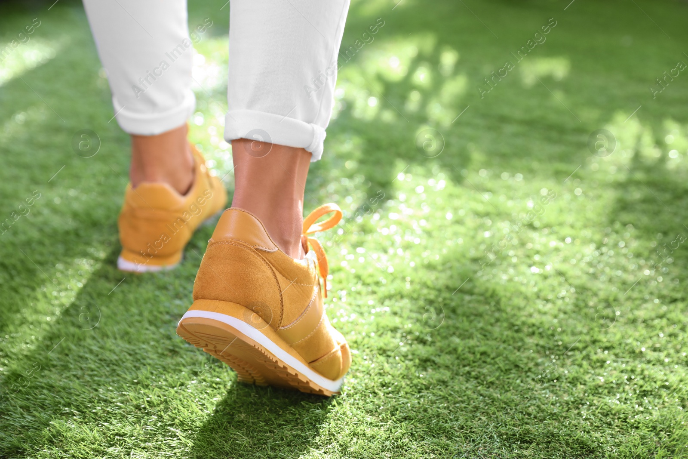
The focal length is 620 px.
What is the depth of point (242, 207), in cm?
57.9
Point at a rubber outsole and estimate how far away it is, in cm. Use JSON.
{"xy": [253, 352], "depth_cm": 58.0}
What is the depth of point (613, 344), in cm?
72.5
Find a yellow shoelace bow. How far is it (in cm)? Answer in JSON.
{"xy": [314, 241], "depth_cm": 67.5}
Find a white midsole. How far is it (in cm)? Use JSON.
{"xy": [268, 347], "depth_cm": 58.4}
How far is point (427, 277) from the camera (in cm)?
84.0
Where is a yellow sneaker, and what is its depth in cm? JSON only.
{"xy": [268, 306], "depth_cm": 59.0}
